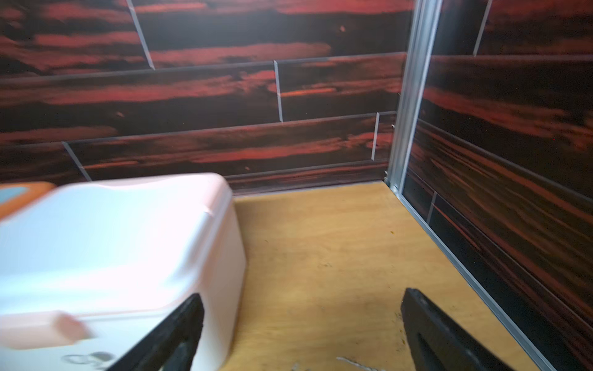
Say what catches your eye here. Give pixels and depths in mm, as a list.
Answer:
- white kit (111,245): 175 mm

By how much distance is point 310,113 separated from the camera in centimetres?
46.7

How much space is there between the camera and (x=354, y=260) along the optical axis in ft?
1.10

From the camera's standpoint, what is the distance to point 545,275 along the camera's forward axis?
0.837 feet

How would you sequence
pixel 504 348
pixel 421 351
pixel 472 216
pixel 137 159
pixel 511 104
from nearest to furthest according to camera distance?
1. pixel 421 351
2. pixel 504 348
3. pixel 511 104
4. pixel 472 216
5. pixel 137 159

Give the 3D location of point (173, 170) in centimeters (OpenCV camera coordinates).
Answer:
(-30.7, -3.0, 50.2)

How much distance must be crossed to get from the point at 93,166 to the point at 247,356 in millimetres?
532

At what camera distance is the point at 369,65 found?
435 mm

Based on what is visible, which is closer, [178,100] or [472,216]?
[472,216]

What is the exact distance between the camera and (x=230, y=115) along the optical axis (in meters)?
0.46

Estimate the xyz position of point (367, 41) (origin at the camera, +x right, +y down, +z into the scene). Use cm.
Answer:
(13.5, -26.5, 41.5)

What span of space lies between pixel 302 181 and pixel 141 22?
1.400ft

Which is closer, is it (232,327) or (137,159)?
(232,327)

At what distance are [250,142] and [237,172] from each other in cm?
7.9

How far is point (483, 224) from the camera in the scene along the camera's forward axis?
333 mm

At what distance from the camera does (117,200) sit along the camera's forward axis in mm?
230

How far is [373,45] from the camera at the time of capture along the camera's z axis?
1.375 feet

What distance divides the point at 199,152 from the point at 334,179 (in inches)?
13.43
